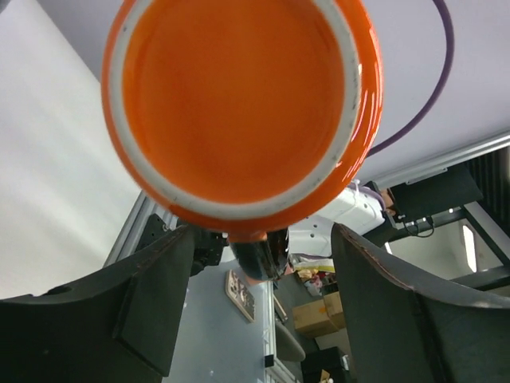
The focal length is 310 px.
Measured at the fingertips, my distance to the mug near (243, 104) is 7.3 centimetres.
